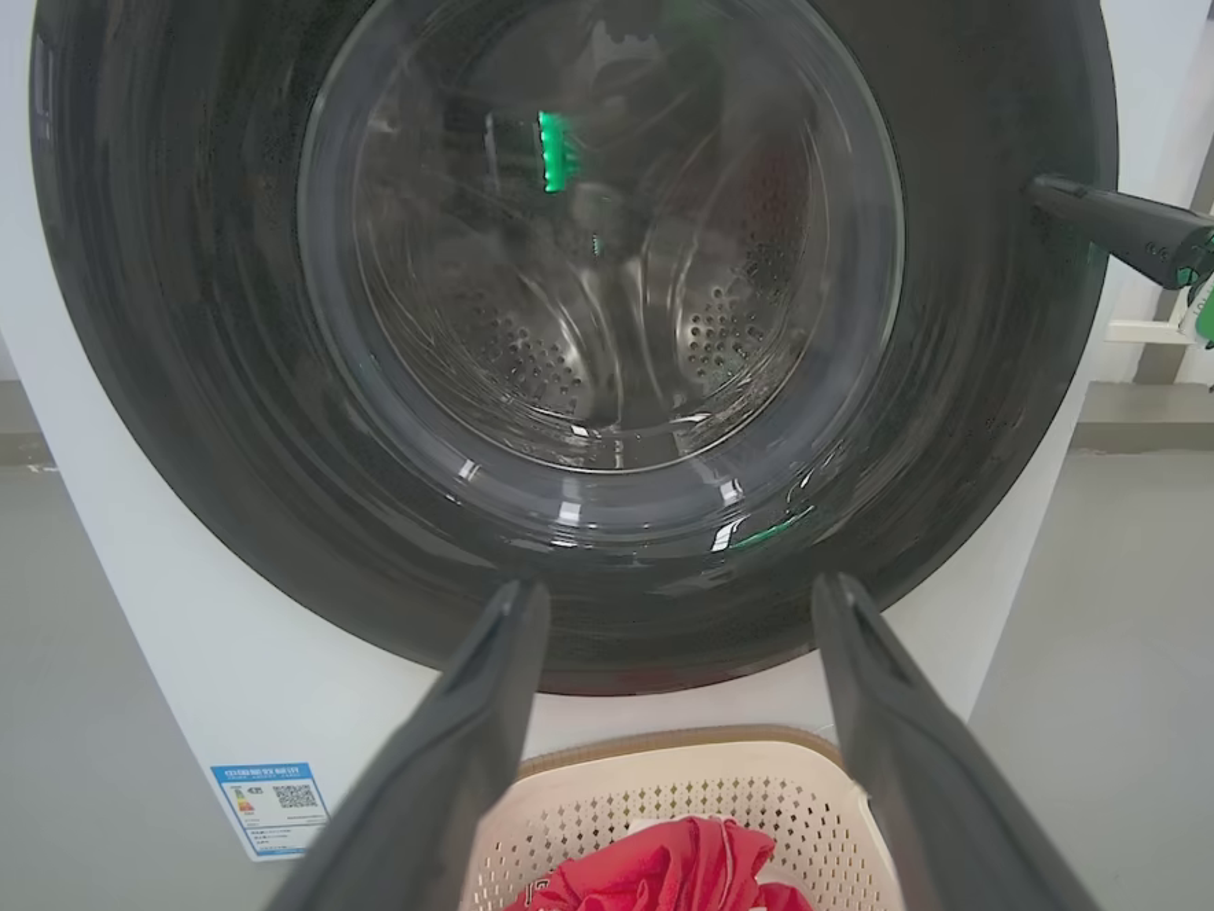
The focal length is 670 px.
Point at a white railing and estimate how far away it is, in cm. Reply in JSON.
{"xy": [1146, 333], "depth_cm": 140.2}
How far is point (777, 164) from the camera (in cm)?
34.1
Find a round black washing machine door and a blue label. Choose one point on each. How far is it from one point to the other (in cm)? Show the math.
Round black washing machine door: pixel (166, 316), depth ≈ 29.9 cm
Blue label: pixel (269, 803), depth ≈ 50.6 cm
Offset in the image plane ≈ 32.3 cm
Depth offset = 50.6 - 29.9 = 20.7 cm
Straight-line distance = sqrt(offset in the image plane^2 + depth offset^2) = sqrt(32.3^2 + 20.7^2) = 38.4 cm
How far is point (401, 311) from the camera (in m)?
0.37
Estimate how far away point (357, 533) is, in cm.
37.1
